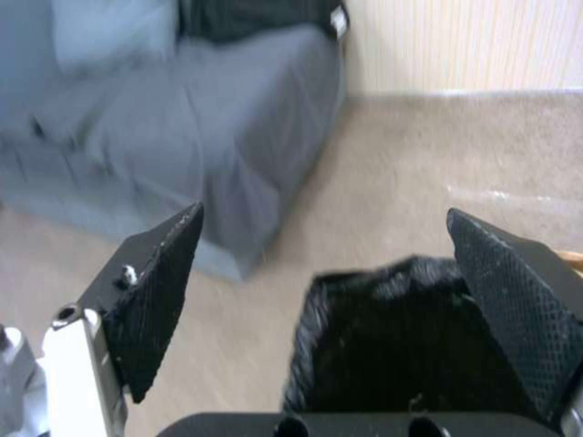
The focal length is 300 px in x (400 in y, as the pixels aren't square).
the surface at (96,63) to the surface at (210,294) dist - 86.9 centimetres.
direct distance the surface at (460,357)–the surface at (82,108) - 94.5 centimetres.
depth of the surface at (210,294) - 71.2 centimetres.
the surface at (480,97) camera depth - 96.0 centimetres.
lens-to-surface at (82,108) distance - 79.1 centimetres.
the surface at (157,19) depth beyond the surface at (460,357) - 68.6 centimetres.
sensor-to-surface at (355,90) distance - 115.1 centimetres.
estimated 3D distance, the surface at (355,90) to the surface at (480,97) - 41.8 centimetres.
